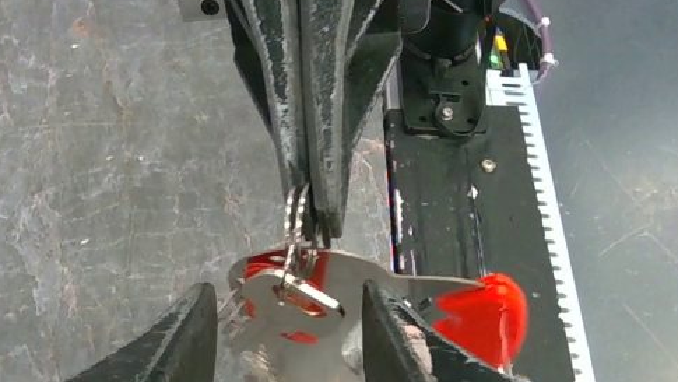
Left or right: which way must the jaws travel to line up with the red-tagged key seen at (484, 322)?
Right

